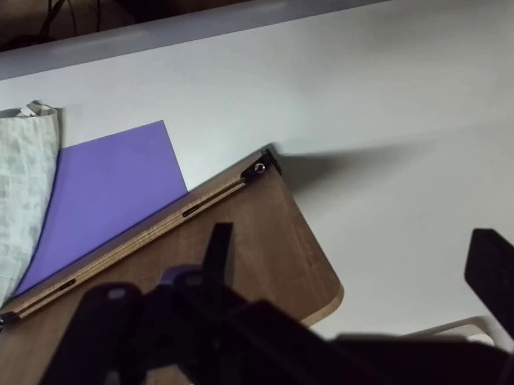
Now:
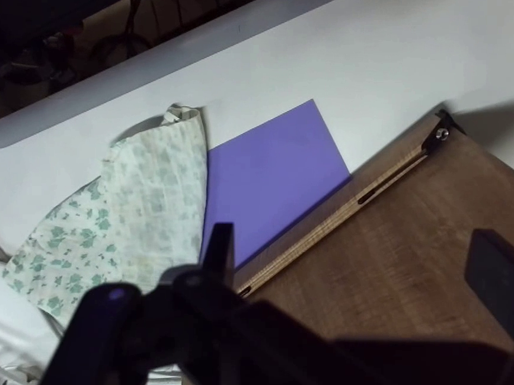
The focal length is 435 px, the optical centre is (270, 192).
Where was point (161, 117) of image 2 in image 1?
[19, 110]
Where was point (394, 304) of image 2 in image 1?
hidden
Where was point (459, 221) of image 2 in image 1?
[244, 237]
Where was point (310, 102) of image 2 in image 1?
[160, 122]
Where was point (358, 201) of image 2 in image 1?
[182, 214]
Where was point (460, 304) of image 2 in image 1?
hidden
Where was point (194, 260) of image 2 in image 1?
[29, 250]
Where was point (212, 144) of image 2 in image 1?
[65, 144]
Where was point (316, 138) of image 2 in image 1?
[161, 154]
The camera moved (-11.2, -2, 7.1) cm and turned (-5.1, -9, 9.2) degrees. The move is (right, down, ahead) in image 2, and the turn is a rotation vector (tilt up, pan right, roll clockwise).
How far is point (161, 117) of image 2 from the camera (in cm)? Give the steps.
In image 1: (19, 110)
Lens distortion: small
Without the rotation = (19, 110) rotated by (5.1, 9, -9.2) degrees = (88, 111)
Parallax in x = 88 - 161 = -73 px
Pixels from centre = 88 - 270 = -182 px
Depth = (focal length · move right - pixels from centre · move ahead) / parallax = (435 · (-11.2) - (-182) · 7.1) / (-73) = (-4872 - (-1292.2)) / (-73) = -3579.8 / (-73) = 49.0 cm
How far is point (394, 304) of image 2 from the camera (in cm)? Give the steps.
In image 1: hidden, so can't triangulate
Depth ≈ 35.7 cm
